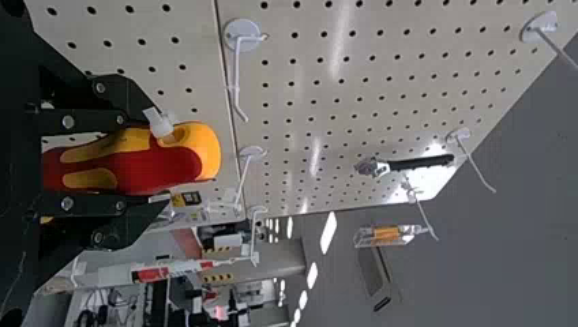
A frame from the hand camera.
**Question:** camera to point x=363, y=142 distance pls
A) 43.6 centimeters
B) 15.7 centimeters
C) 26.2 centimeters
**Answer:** A

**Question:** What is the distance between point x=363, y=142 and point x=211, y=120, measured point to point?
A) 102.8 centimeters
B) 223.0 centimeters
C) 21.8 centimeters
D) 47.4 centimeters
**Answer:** C

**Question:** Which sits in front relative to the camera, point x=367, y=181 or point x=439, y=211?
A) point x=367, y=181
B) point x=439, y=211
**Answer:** A

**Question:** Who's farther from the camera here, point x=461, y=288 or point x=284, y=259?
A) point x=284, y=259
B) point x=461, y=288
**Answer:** A

